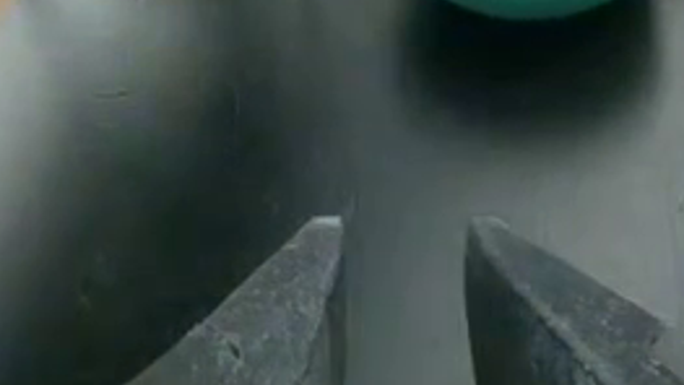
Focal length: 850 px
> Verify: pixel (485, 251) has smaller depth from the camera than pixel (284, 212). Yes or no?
yes
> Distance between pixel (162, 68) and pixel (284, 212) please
roughly 0.111 metres
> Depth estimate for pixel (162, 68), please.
roughly 0.411 metres
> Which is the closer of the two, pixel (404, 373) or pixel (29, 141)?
pixel (404, 373)
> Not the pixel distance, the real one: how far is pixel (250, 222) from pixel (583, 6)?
roughly 0.170 metres
